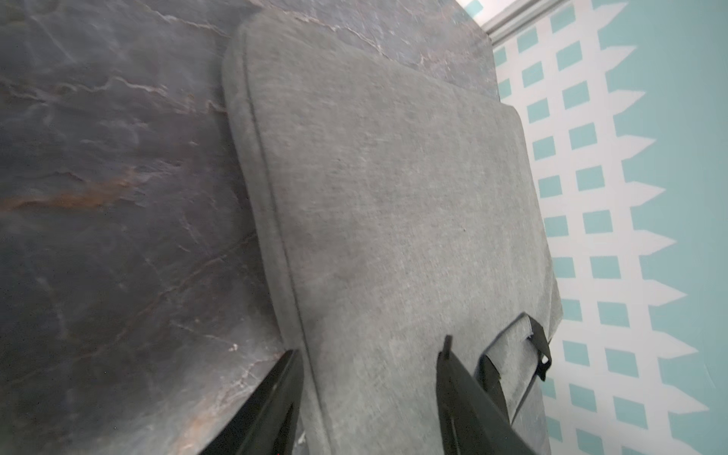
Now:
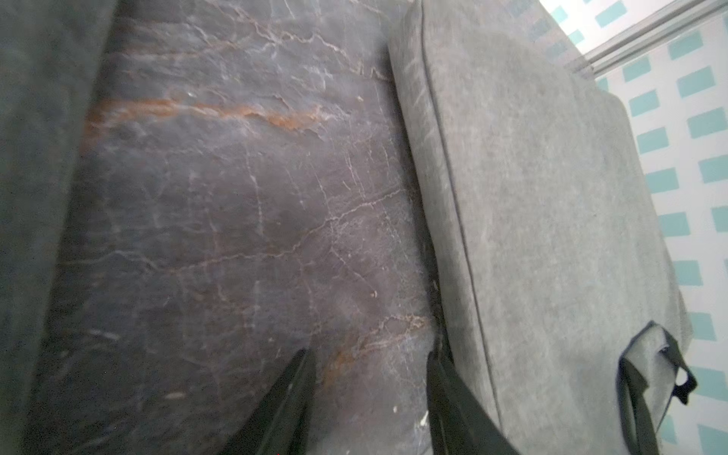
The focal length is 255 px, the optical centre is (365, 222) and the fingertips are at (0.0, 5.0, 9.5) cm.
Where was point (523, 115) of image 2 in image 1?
[383, 142]
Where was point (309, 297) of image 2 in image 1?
[147, 380]
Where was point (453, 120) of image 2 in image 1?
[280, 160]
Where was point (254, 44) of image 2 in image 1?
[11, 110]
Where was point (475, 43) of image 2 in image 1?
[320, 72]
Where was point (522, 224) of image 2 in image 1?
[372, 255]
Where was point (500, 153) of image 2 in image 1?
[350, 186]
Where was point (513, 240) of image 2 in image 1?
[361, 273]
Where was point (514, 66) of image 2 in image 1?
[377, 92]
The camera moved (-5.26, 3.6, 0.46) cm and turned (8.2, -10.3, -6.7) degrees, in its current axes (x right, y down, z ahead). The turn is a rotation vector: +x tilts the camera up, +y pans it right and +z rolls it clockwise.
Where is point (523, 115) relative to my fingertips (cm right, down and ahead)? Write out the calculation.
Same point in image 1: (383, 142)
Lens distortion: small
Corrected for the turn = (383, 142) rotated by (-8.2, 10.3, 6.7) degrees = (436, 184)
Shift in x = 436 - 523 = -87 px
Pixels from centre = 436 - 365 = 71 px
Depth = (focal length * move right - pixels from centre * move ahead) / shift = (255 * (-5.26) - 71 * 0.46) / (-87) = (-1341.3 - 32.66) / (-87) = -1373.96 / (-87) = 15.8 cm
Right of the camera ≈ 9.8 cm
Down from the camera ≈ -6.2 cm
From the fingertips = (right, down, depth) - fingertips = (9.8, -6.2, 15.8) - (0.0, 5.0, 9.5) = (9.8, -11.2, 6.3) cm
Would the fingertips close on that exact spot? no
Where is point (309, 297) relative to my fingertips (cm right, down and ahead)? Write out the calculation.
Same point in image 1: (147, 380)
Lens distortion: small
Corrected for the turn = (147, 380) rotated by (-8.2, 10.3, 6.7) degrees = (184, 385)
Shift in x = 184 - 309 = -125 px
Pixels from centre = 184 - 365 = -181 px
Depth = (focal length * move right - pixels from centre * move ahead) / shift = (255 * (-5.26) - (-181) * 0.46) / (-125) = (-1341.3 - (-83.26)) / (-125) = -1258.04 / (-125) = 10.1 cm
Right of the camera ≈ -2.2 cm
Down from the camera ≈ 2.8 cm
From the fingertips = (right, down, depth) - fingertips = (-2.2, 2.8, 10.1) - (0.0, 5.0, 9.5) = (-2.2, -2.2, 0.6) cm
Would the fingertips close on that exact spot? no
